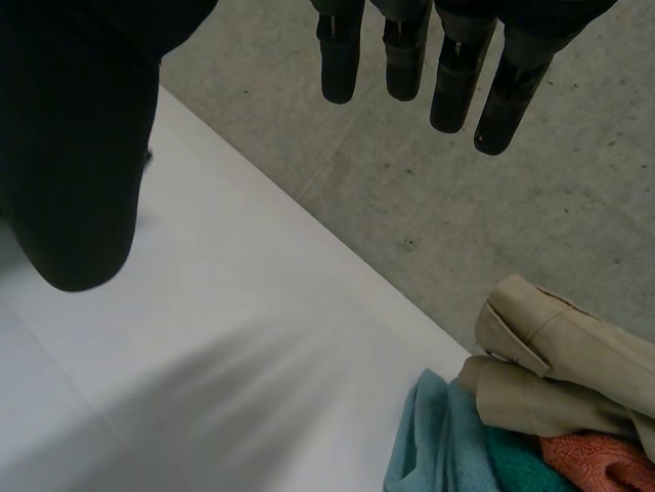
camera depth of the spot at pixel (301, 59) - 72.2 cm
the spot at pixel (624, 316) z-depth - 57.8 cm
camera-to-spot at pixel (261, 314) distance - 36.4 cm
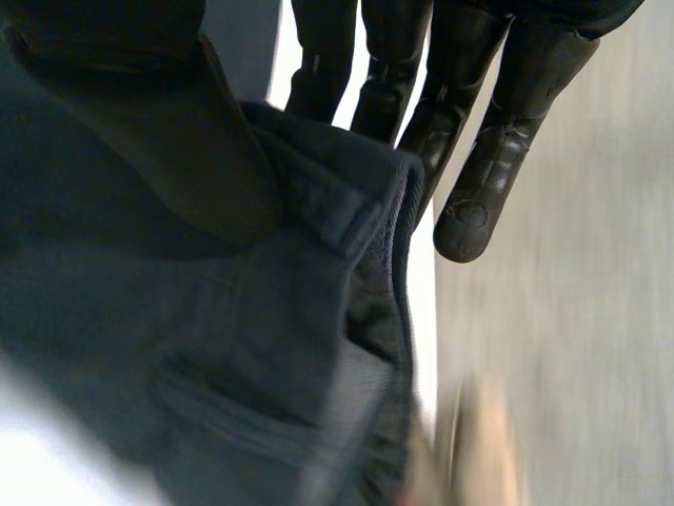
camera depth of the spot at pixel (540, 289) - 63.6 cm
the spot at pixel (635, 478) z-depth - 54.5 cm
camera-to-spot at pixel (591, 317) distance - 59.6 cm
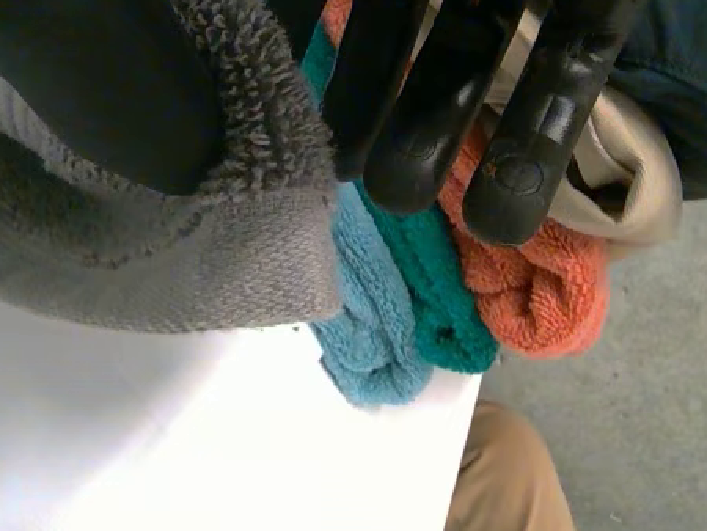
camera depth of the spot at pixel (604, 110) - 18.8 cm
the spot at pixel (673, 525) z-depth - 82.4 cm
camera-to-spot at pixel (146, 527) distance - 23.1 cm
